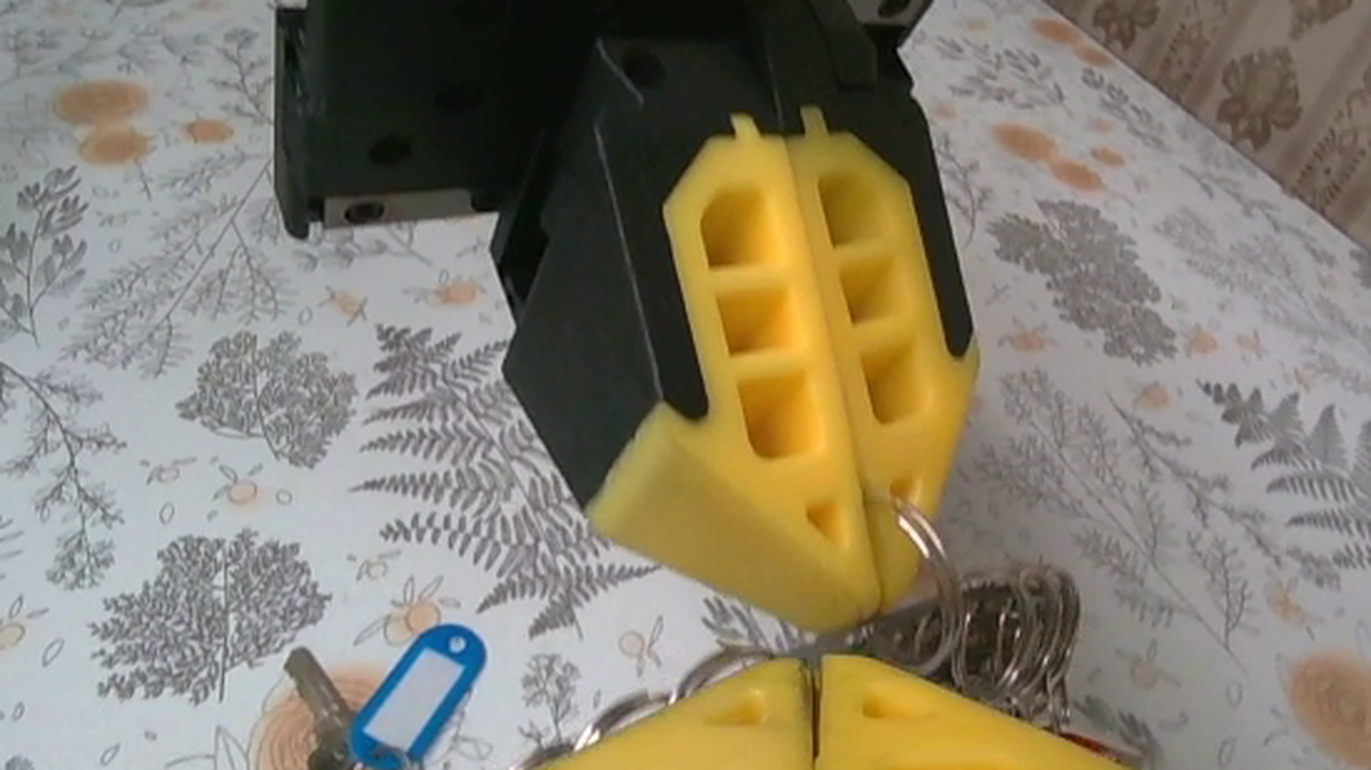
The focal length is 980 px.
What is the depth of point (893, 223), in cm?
13.4
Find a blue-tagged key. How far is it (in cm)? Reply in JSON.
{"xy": [429, 681], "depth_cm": 29.2}
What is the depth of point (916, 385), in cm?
13.4
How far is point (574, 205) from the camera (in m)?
0.12
